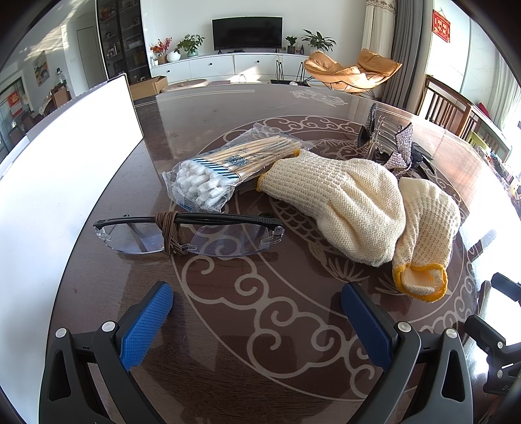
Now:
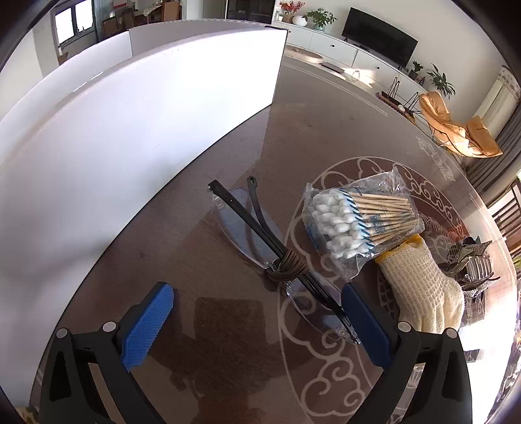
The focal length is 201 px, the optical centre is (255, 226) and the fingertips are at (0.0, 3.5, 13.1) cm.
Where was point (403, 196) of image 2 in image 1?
[274, 135]
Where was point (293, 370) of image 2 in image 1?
[223, 334]
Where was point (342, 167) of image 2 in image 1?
[208, 150]
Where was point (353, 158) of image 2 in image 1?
[219, 137]
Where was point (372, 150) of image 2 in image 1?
[240, 122]
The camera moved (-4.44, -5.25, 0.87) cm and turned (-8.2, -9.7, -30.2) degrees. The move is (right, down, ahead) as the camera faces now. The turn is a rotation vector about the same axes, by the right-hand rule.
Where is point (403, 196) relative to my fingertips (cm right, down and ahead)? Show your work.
Match in image 1: (274, 135)
Lens distortion: large, but it has little effect on this depth
Corrected for the turn = (274, 135) rotated by (8.2, 9.7, 30.2) degrees = (368, 128)
Disparity in y = 128 − 196 = -68 px
Pixels from centre = 128 − 226 = -98 px
Depth = (focal length × move down − pixels from centre × move ahead) / disparity = (201 × (-5.25) − (-98) × 0.87) / (-68) = (-1055.25 − (-85.26)) / (-68) = -969.99 / (-68) = 14.3 cm
Right of the camera ≈ 13.3 cm
Down from the camera ≈ -2.7 cm
Offset = (right, down, depth) − fingertips = (13.3, -2.7, 14.3) − (0.0, 3.5, 13.1) = (13.3, -6.2, 1.2) cm
Between the fingers? no
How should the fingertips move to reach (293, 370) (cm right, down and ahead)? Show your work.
Match in image 1: (223, 334)
Lens distortion: too large to triangulate
Estimated depth ≈ 9.1 cm
Right of the camera ≈ 2.1 cm
Down from the camera ≈ 8.2 cm
Offset = (right, down, depth) − fingertips = (2.1, 8.2, 9.1) − (0.0, 3.5, 13.1) = (2.1, 4.7, -4.0) cm
Between the fingers? no
